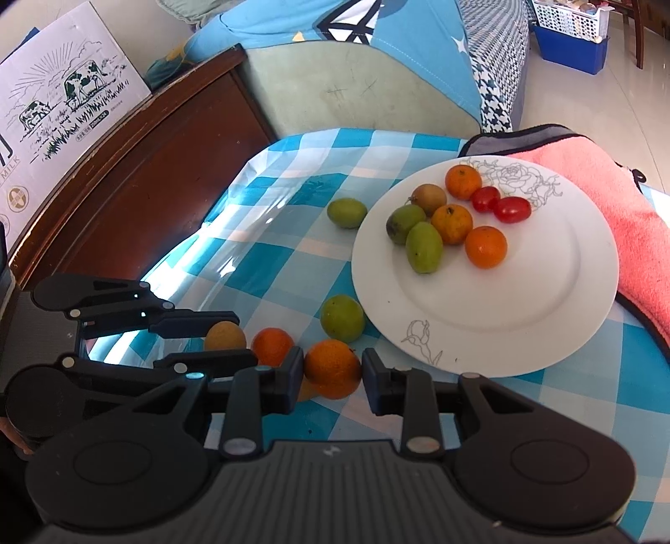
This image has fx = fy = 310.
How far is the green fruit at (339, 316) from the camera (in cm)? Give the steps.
True size: about 3.1 cm
Edges: (320, 309), (365, 326)
Size in pixels = sqrt((365 - 320)^2 + (326 - 309)^2) = 48 px
Depth = focal length * true size / size in pixels = 310 * 3.1 / 48 = 20.0 cm
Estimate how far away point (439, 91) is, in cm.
27.8
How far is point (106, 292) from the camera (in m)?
0.162
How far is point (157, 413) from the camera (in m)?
0.071
